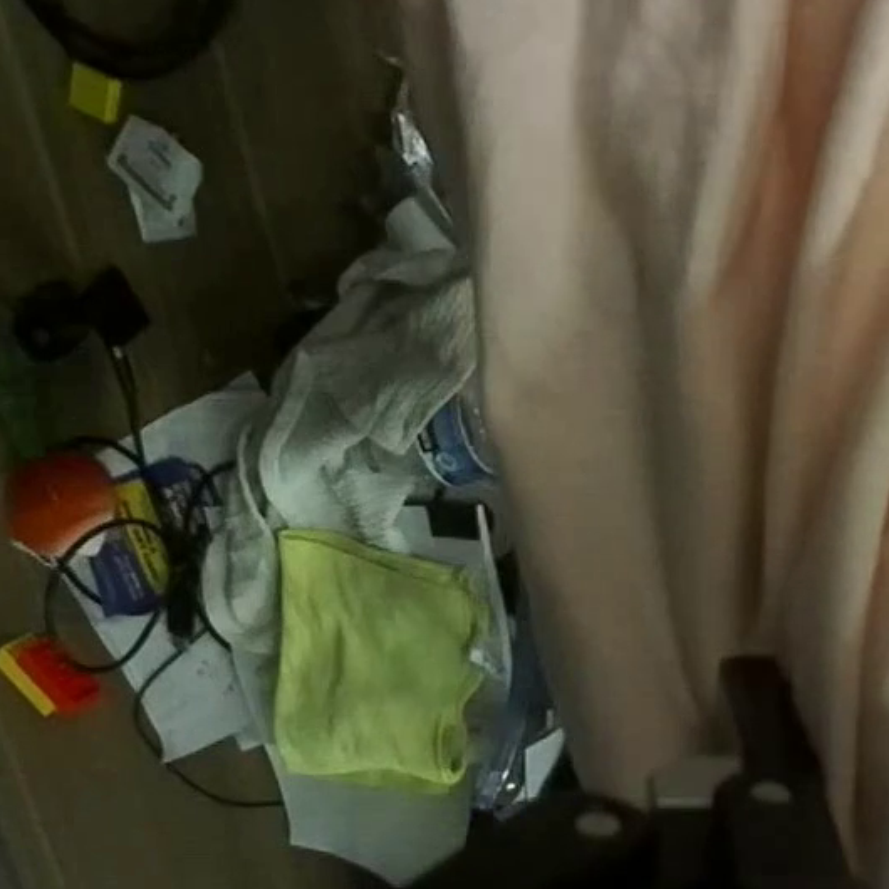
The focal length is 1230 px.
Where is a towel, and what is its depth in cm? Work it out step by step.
Position in the image: (383, 611)
Edges: (374, 785), (382, 550)
Size in pixels = √((382 - 374)² + (785 - 550)²) = 235 px
True size ≈ 16.5 cm
Depth = focal length × true size / size in pixels = 1230 × 16.5 / 235 = 86.4 cm
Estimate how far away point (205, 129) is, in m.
0.790
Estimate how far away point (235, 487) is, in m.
0.865
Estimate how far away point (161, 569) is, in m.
0.933
